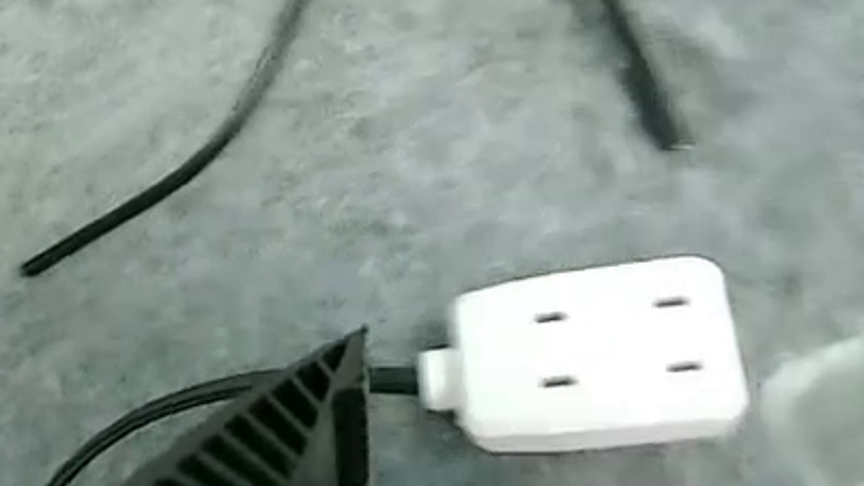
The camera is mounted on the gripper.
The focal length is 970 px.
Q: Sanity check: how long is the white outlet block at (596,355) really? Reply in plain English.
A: The estimated length of the white outlet block at (596,355) is 5.8 cm.
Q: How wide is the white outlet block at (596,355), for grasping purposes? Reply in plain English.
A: The real width of the white outlet block at (596,355) is roughly 3.2 cm.
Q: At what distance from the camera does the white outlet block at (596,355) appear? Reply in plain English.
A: Seen from the camera, the white outlet block at (596,355) lies at a depth of 17.3 cm.
